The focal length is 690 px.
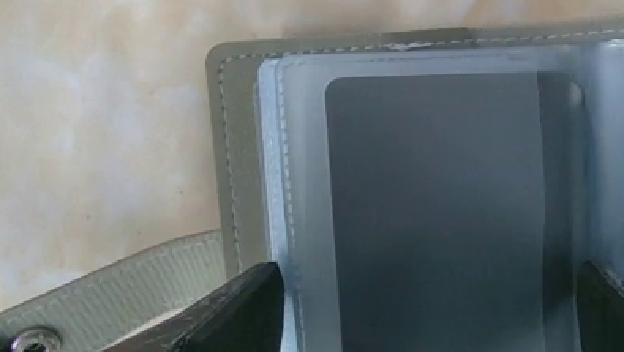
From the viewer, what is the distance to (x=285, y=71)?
129mm

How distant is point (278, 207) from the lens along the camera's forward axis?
136 mm

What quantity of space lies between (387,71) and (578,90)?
40mm

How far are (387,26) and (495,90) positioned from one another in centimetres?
4.1

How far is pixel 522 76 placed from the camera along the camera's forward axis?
13.1 centimetres

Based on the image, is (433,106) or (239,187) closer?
(433,106)

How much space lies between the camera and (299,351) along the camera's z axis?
13.7 centimetres

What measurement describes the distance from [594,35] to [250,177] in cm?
8.2

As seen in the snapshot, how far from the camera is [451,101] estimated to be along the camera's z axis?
0.130 metres

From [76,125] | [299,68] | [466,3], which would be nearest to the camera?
[299,68]

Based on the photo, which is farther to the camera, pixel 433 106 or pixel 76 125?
pixel 76 125

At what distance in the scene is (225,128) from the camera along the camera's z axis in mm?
172

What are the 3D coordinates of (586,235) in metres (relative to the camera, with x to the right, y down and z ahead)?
(0.057, 0.013, 0.136)

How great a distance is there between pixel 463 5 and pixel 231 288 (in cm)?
8.0

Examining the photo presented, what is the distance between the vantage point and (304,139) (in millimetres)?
129

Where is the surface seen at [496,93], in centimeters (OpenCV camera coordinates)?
(3.6, -1.6, 13.1)

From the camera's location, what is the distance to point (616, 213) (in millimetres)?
131

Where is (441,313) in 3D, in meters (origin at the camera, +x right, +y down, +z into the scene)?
(0.026, 0.027, 0.134)

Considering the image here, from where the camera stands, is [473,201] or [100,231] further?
[100,231]

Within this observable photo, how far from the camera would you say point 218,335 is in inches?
4.26

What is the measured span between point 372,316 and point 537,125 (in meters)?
0.050

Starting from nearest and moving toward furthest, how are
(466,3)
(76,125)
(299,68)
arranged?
(299,68), (466,3), (76,125)

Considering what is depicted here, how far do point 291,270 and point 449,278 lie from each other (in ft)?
0.102
